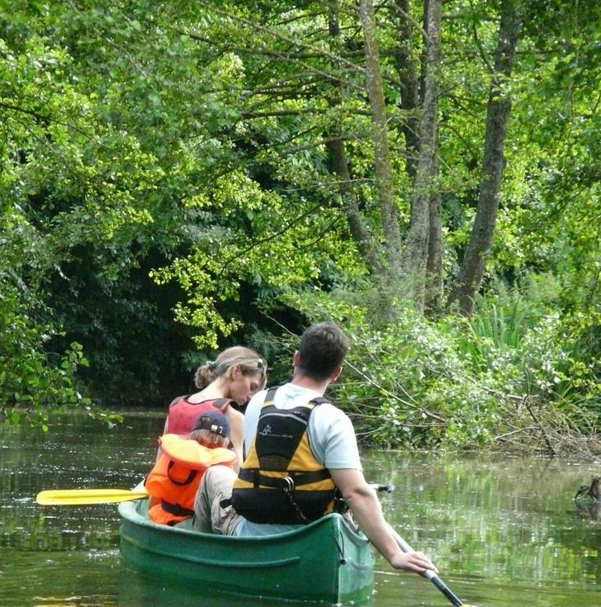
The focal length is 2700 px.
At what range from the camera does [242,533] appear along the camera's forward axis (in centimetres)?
1450

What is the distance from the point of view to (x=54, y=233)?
127 ft

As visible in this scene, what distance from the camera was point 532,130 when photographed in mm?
25450

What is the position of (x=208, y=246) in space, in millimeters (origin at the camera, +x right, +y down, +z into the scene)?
(-1549, -958, 45496)

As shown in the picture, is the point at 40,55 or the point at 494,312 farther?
the point at 494,312

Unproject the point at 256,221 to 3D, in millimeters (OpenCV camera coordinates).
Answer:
(-857, -1586, 52500)

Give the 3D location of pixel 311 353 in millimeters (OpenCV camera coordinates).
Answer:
(53, 234, 12781)

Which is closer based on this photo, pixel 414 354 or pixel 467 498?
pixel 467 498

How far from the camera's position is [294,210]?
45597mm

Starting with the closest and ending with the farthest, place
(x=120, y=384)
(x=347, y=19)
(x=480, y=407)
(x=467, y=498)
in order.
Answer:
1. (x=467, y=498)
2. (x=480, y=407)
3. (x=347, y=19)
4. (x=120, y=384)

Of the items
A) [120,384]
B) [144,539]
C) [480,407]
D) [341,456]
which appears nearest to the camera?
[341,456]

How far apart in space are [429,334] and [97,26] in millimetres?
17570

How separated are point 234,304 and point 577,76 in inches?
1691

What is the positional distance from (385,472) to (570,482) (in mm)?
2059

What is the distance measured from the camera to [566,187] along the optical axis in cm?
2470

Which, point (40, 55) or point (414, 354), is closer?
point (40, 55)

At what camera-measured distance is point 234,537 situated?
14.2 meters

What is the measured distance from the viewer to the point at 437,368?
34444mm

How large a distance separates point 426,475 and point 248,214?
2705 centimetres

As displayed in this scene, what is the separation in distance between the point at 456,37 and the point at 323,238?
164 inches

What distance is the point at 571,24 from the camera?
57.5 feet

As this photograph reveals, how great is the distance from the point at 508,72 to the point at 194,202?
16.8 ft

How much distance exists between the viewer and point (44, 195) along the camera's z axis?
5842 cm
